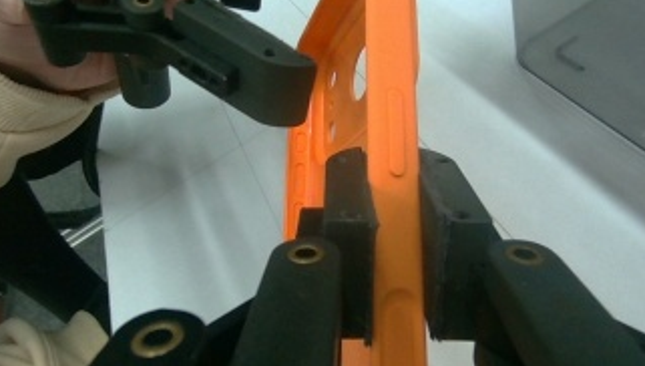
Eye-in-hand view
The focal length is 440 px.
**The case at pixel 394,45 — depth? Give it in centimetres.**
Roughly 9.9 centimetres from the viewpoint.

**Out of the spot at 573,25 and the spot at 447,306, which is closer in?**
Pretty sure it's the spot at 447,306.

**From the camera, how far is the spot at 19,258? Give it in centimetres.**
48.1 centimetres from the camera.

**Compute the depth of the spot at 362,173 in camera coordinates. Give it in centimetres.**
I'd estimate 9.1 centimetres.

**I need to know which is nearer the camera, the spot at 256,73 or the spot at 481,3.**
the spot at 256,73

